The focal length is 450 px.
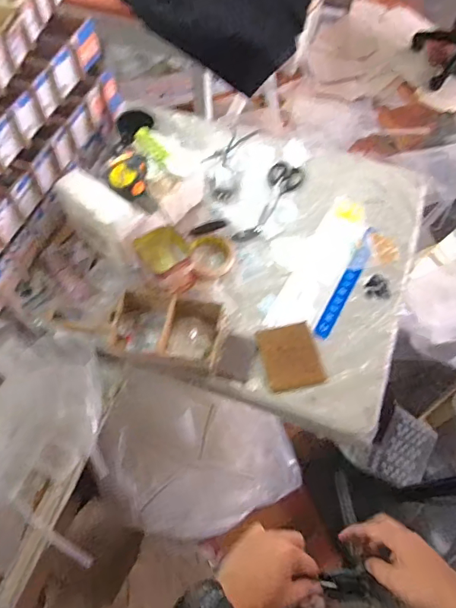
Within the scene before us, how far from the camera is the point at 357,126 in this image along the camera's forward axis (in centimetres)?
208.3

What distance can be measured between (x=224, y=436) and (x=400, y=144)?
1625mm

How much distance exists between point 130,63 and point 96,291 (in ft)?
4.074

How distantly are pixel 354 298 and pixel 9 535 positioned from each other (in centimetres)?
69.7

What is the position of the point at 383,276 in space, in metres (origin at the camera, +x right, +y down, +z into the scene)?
(0.293, -0.051, 0.842)

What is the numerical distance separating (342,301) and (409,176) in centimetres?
33.8

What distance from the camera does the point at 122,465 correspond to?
41.53 inches

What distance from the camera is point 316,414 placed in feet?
2.435

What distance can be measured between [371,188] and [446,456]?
913 millimetres

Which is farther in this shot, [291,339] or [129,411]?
[129,411]

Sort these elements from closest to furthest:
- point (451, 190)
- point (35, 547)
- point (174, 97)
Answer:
point (35, 547), point (174, 97), point (451, 190)

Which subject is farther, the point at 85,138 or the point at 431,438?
the point at 431,438

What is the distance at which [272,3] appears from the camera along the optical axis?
1035mm

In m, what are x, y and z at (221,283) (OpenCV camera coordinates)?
(-0.013, -0.038, 0.836)

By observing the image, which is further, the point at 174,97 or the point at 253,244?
the point at 174,97

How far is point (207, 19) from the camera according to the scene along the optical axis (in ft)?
3.335

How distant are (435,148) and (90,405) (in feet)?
6.248

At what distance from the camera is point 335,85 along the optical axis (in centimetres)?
226.0

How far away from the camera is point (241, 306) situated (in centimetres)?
82.2

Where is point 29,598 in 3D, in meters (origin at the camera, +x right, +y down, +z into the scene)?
(-0.514, 0.763, 1.155)

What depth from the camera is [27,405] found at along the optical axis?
0.753 m

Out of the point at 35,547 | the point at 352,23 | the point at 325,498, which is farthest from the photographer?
the point at 352,23

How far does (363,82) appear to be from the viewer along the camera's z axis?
2180mm
